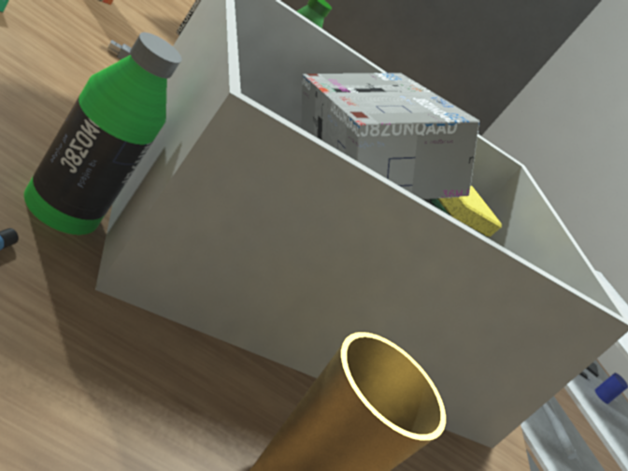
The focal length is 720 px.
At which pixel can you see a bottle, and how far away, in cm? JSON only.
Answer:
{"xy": [103, 138], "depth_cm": 47.7}

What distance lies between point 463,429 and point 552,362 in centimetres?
10.0

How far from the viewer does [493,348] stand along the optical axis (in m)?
0.571

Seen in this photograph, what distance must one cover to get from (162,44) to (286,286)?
18.2 cm

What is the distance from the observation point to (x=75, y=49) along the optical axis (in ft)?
2.396

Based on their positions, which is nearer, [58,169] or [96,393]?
[96,393]

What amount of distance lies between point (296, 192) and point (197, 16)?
0.243 metres

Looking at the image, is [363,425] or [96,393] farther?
[96,393]

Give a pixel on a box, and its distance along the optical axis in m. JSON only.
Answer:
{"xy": [393, 130], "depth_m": 0.515}

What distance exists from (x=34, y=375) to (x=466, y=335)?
31.2cm

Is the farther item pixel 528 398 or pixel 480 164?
pixel 480 164

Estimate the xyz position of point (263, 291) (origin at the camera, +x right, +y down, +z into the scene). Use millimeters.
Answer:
(-36, 39, 509)

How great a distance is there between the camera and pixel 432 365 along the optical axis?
0.575 m

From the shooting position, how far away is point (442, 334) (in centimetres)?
55.5

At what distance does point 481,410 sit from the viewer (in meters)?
0.615

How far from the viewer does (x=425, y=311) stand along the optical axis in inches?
21.21

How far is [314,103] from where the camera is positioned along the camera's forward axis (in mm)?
618

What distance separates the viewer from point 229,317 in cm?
52.0

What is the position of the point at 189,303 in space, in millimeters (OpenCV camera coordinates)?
(-86, 47, 508)
